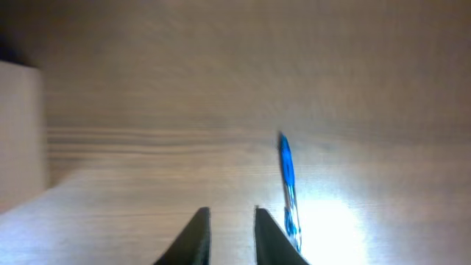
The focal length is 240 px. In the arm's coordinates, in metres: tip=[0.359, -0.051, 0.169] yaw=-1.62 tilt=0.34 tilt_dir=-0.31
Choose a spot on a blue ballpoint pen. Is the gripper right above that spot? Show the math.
Blue ballpoint pen: pixel (291, 218)
Where the gripper would land: (219, 147)
Gap right in the image ≈ 0.087 m
Gap up in the image ≈ -0.086 m
Image right, in the arm's axes = (cos(yaw), sin(yaw)) = (cos(-1.62), sin(-1.62)) = (-0.049, -0.999)
Image up, in the arm's axes = (-sin(yaw), cos(yaw)) = (0.999, -0.049)
Move = gap right × image right + gap up × image up = 0.087 × (-0.049, -0.999) + (-0.086) × (0.999, -0.049) = (-0.090, -0.083) m
Target = tip + move = (0.359, -0.051) + (-0.090, -0.083) = (0.269, -0.134) m
Length of the move = √((-0.090)² + (-0.083)²) = 0.122 m
Lined up (within 0.02 m)? 0.122 ≥ 0.02, so no
